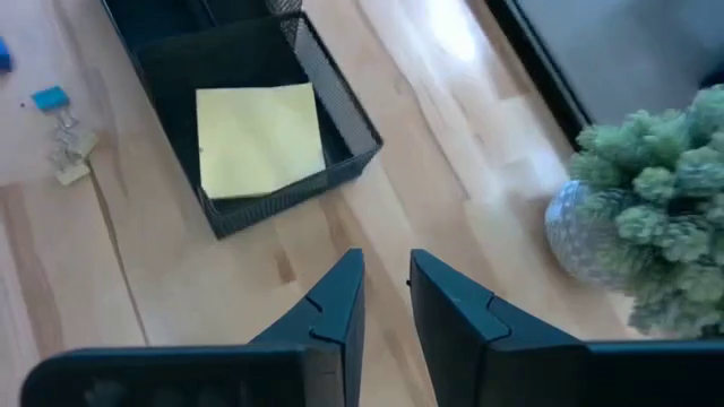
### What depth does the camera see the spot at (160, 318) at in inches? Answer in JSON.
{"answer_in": 7.9}

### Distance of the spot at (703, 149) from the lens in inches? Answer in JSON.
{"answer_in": 7.3}

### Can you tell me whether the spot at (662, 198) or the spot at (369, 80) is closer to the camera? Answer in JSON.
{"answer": "spot at (662, 198)"}

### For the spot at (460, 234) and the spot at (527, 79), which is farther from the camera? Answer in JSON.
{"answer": "spot at (527, 79)"}

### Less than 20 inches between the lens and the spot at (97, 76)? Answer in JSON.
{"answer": true}

